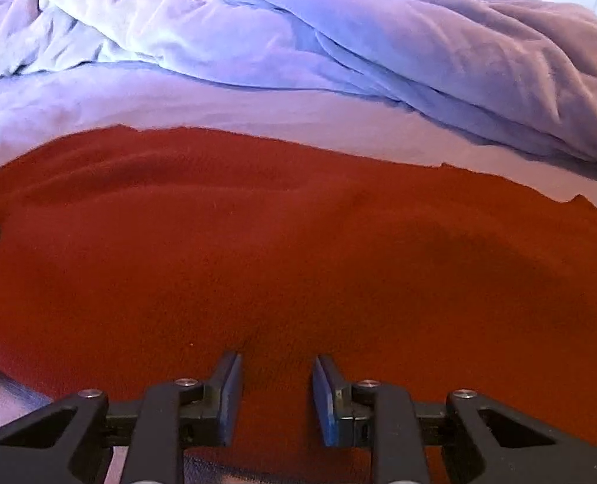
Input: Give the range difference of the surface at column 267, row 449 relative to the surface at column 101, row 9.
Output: -16.4 inches.
